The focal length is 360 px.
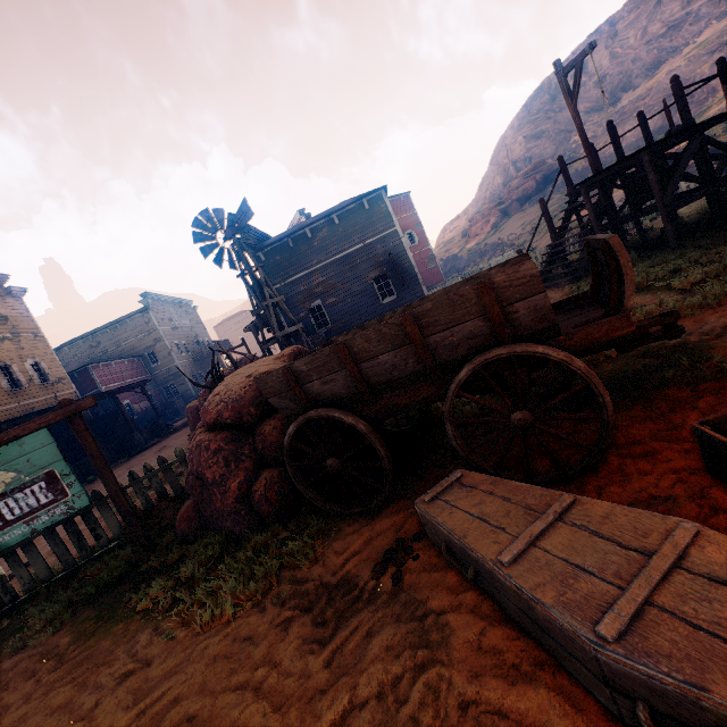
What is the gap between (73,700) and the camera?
2785 mm

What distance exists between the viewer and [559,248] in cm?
1084

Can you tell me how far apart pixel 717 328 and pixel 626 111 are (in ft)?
186

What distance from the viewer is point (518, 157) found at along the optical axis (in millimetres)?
61656

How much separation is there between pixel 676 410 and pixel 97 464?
6428 mm

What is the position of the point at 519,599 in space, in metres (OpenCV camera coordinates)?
(0.72, 1.08, 1.67)

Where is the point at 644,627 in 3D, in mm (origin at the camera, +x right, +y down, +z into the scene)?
(980, 920, 1267)

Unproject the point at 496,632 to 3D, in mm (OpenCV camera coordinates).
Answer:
(668, 1344, 1818)

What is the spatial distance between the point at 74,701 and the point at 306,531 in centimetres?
205

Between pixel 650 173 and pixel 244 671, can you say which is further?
pixel 650 173

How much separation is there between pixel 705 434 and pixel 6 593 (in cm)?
822

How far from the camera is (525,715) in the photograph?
148cm

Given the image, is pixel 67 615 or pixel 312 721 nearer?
pixel 312 721

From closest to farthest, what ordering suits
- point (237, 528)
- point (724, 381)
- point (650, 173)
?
point (724, 381)
point (237, 528)
point (650, 173)

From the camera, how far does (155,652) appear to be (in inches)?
116

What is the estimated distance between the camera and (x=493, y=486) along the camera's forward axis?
2.40 metres

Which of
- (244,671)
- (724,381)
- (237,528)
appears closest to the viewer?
(244,671)

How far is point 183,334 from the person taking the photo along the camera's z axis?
42719 mm

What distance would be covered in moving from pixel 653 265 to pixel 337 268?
578 inches

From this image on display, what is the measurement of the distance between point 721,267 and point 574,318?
4489 mm

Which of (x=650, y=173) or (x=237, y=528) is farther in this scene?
(x=650, y=173)

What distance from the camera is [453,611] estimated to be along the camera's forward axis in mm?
2055

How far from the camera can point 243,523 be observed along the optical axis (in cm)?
415
